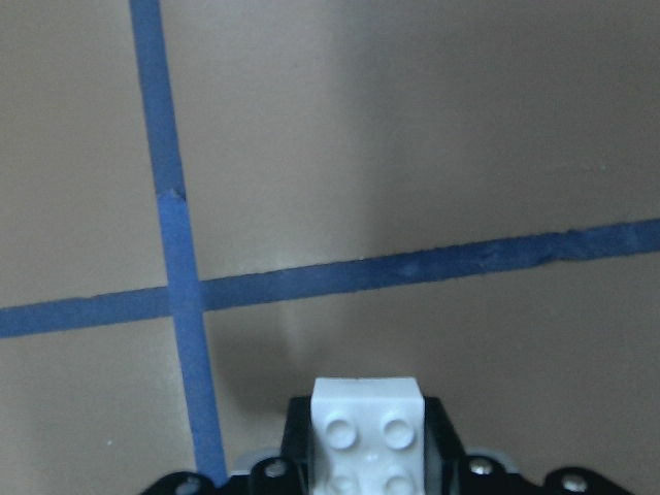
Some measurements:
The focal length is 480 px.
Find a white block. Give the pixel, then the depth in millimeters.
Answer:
(368, 431), 144 millimeters
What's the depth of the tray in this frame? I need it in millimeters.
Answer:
I don't see the tray anywhere in the frame.
